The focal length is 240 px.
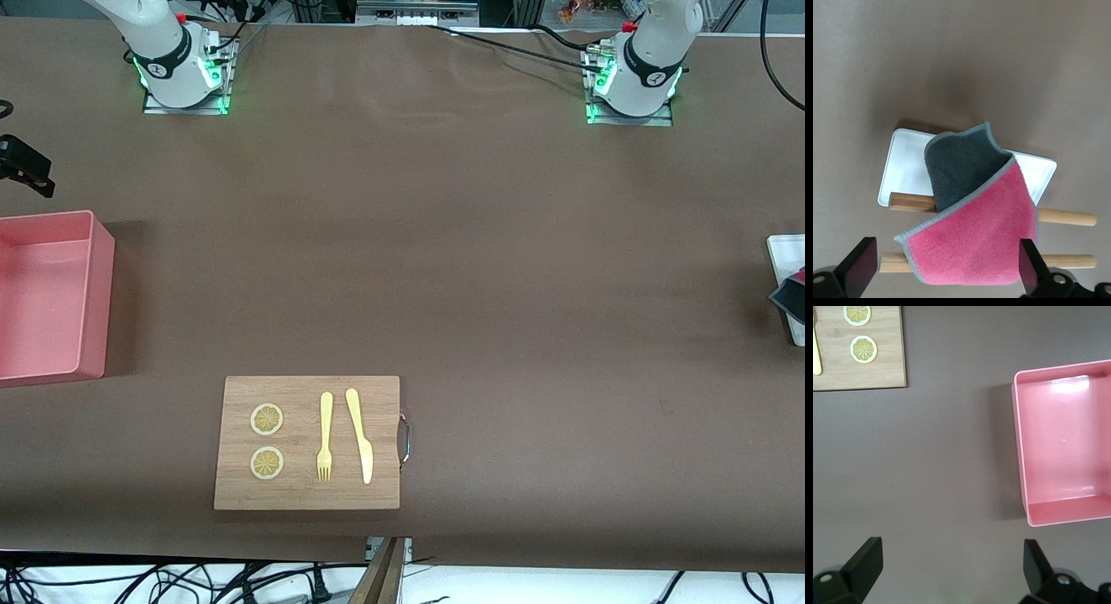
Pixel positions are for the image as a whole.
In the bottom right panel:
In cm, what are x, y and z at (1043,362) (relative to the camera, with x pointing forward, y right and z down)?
(54.5, 18.7, -21.3)

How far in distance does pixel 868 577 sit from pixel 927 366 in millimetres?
505

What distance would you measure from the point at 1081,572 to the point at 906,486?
1.689 ft

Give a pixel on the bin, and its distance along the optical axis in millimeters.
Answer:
[1075,439], 570 millimeters

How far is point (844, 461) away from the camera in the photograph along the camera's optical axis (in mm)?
598

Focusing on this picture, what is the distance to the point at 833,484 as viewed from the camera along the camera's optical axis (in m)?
0.608

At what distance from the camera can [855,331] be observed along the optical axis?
21.36 inches

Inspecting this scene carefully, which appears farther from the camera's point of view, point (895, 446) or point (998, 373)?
point (895, 446)

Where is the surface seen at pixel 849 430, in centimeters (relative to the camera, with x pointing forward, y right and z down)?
(58.6, -27.1, -5.9)

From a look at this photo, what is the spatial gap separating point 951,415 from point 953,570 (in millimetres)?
406

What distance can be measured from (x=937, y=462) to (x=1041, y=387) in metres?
0.306

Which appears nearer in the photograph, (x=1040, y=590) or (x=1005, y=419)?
(x=1040, y=590)

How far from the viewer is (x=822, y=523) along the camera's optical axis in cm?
62.6

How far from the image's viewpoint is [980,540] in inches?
24.47

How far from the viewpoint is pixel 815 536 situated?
633 millimetres

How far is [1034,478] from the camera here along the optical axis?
589 mm

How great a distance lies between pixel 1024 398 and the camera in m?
0.559
